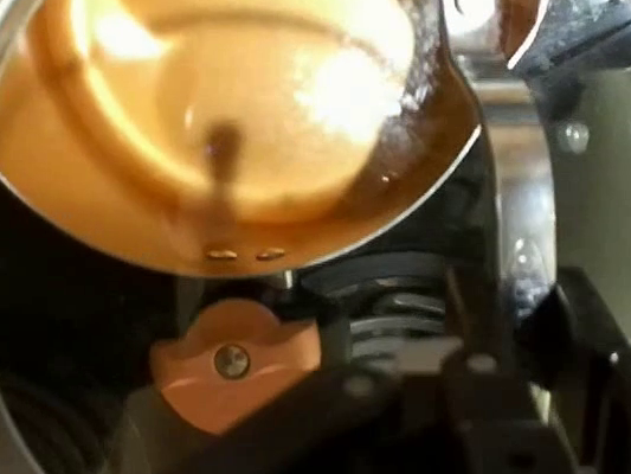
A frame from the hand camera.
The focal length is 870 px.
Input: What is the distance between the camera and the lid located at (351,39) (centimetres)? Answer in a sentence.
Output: The lid located at (351,39) sits about 44.5 centimetres away.
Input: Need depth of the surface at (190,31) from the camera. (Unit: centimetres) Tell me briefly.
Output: 45.3 centimetres or so.
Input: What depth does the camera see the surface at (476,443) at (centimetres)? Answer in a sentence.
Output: Its depth is about 10.0 centimetres.
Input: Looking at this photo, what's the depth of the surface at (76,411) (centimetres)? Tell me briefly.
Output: About 48.8 centimetres.
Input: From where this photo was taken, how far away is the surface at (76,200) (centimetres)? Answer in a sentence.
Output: It's roughly 37.9 centimetres from the lens.
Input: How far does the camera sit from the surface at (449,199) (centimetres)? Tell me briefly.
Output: 45.0 centimetres.
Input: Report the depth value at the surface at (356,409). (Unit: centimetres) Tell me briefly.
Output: Depth: 11.4 centimetres.
